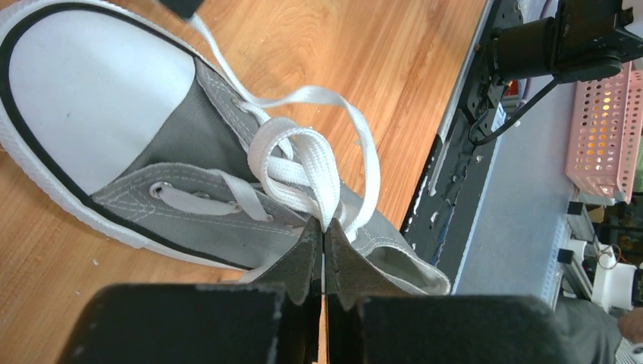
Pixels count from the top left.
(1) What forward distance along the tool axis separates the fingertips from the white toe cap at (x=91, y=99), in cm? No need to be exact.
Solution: 2 centimetres
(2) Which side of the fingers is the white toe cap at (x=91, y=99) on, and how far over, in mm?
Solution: left 85 millimetres
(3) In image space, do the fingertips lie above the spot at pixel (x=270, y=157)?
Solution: no
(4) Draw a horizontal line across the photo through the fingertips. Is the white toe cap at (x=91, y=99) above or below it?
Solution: above
